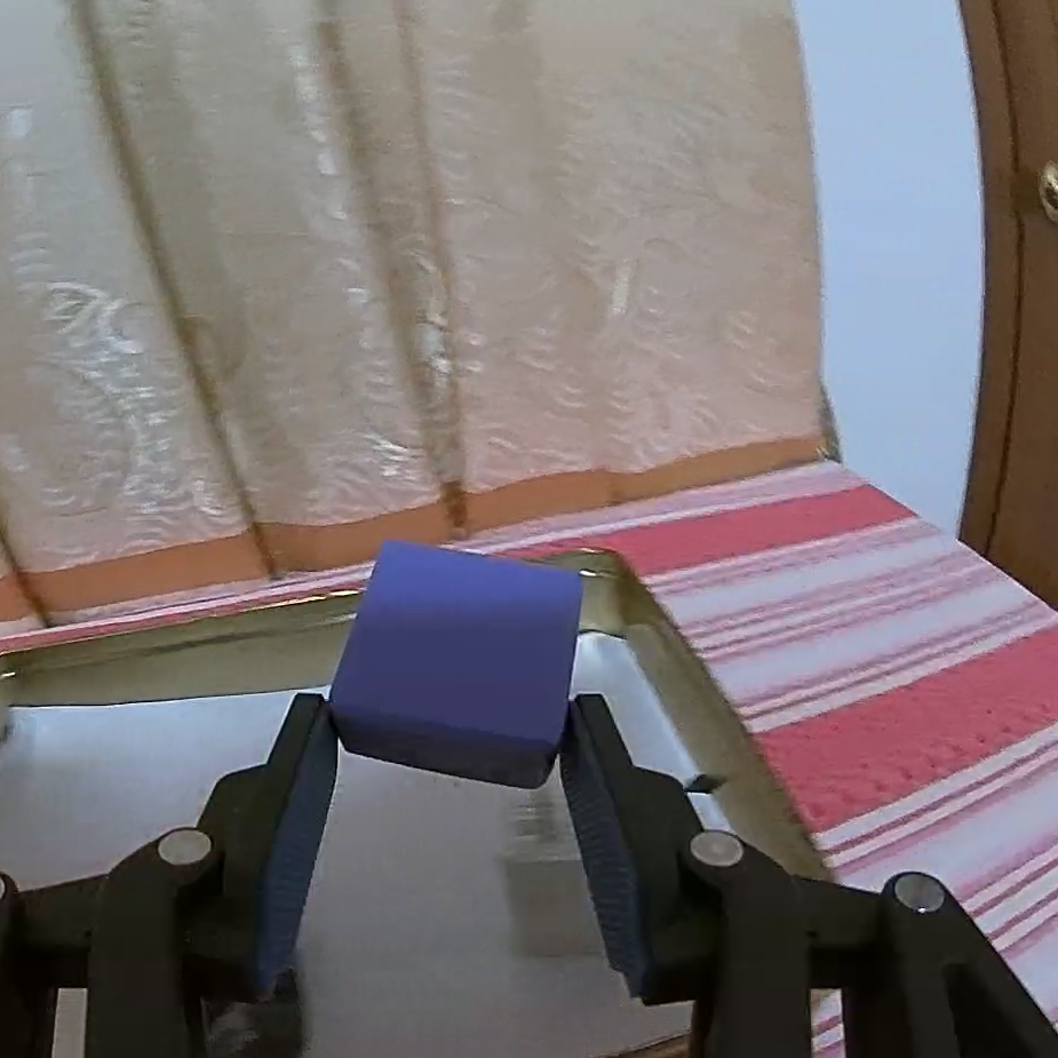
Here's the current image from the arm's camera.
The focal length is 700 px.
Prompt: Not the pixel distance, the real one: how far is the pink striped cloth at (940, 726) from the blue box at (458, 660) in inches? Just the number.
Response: 8.9

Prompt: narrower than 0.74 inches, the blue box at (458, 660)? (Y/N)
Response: N

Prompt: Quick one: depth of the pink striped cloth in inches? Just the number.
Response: 8.7

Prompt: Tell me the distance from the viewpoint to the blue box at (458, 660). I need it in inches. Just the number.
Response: 4.6

